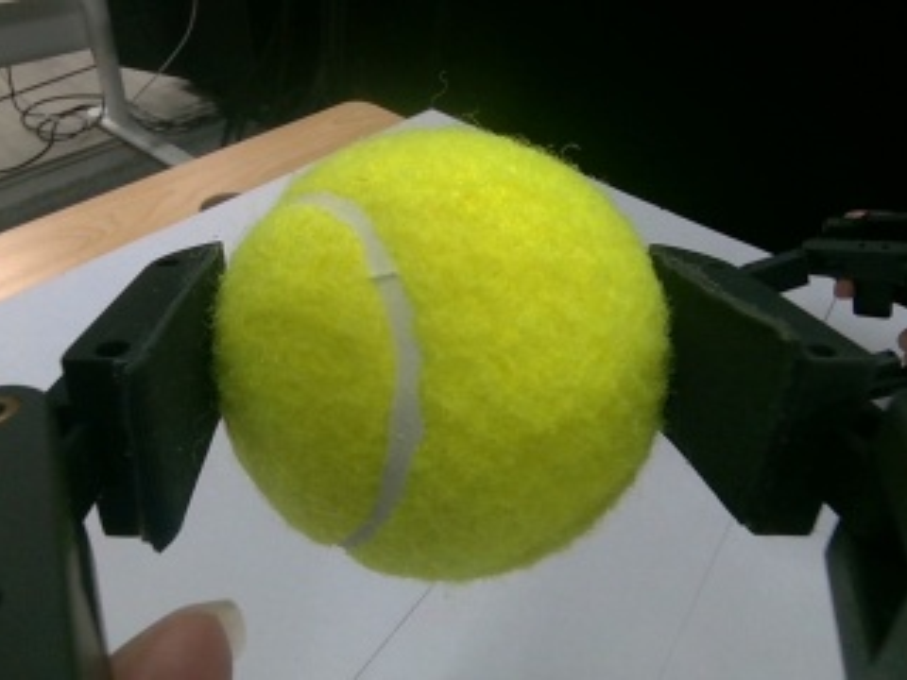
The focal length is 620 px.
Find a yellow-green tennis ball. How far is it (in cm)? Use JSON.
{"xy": [440, 344], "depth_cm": 8.1}
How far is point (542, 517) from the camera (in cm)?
8.8
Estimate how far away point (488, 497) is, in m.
0.09
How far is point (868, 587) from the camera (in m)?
0.07
